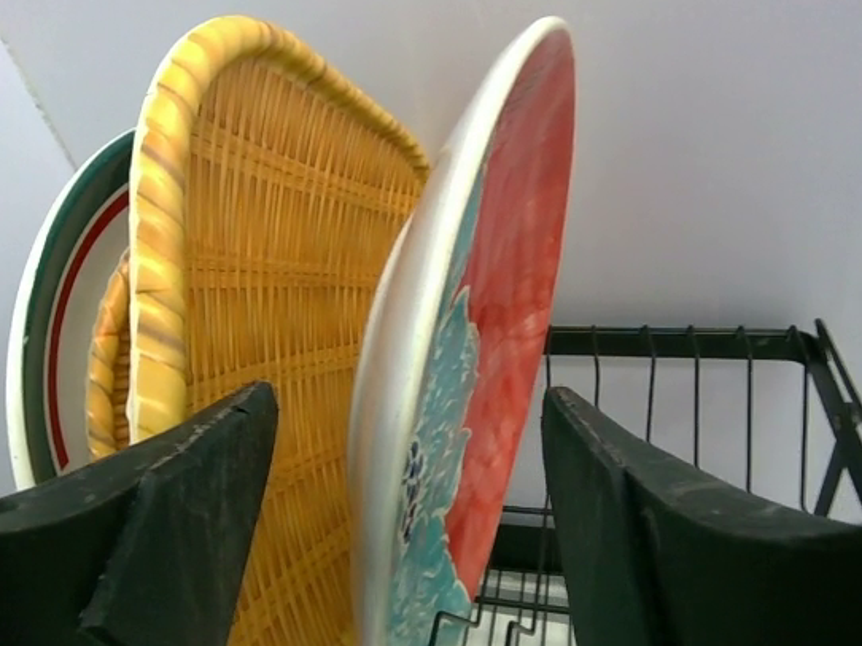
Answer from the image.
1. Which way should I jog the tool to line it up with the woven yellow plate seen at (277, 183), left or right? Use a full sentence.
For alignment with the woven yellow plate seen at (277, 183), the direction of travel is left.
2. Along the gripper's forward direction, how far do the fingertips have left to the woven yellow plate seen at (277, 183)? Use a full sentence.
The gripper's remaining advance to be level with the woven yellow plate seen at (277, 183) is 6.6cm.
